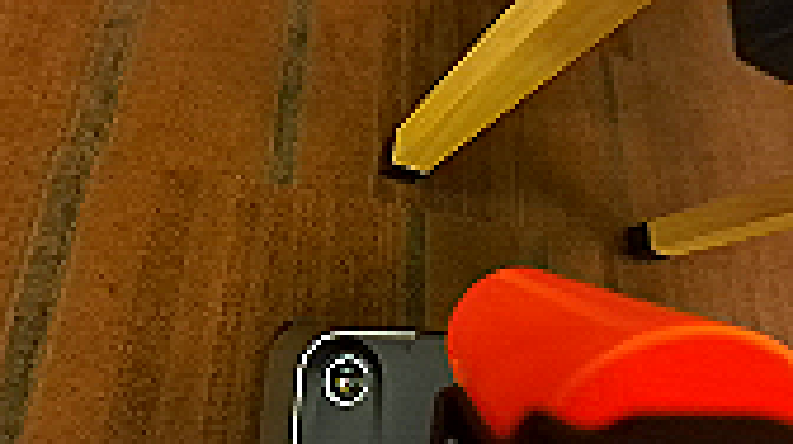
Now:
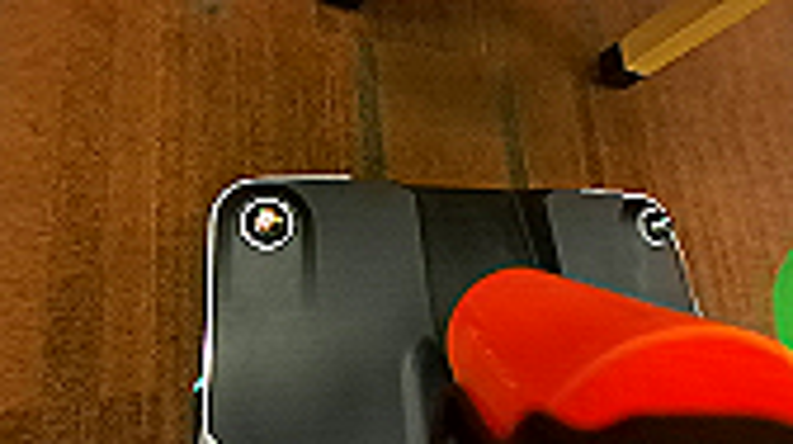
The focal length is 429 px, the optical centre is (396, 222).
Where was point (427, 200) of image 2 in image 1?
hidden
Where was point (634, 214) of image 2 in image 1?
hidden
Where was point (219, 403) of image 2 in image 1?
out of view
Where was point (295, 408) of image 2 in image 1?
out of view
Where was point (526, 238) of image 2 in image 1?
hidden
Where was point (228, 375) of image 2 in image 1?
out of view
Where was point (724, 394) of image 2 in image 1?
on the gripper
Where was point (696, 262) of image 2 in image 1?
hidden
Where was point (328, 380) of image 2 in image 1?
out of view
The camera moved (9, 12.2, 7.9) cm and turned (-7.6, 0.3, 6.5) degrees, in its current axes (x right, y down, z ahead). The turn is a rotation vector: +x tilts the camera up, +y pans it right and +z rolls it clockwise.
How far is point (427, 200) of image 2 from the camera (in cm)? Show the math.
In image 1: hidden, so can't triangulate
Estimated depth ≈ 57.4 cm
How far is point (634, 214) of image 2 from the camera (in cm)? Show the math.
In image 1: hidden, so can't triangulate
Estimated depth ≈ 64.6 cm
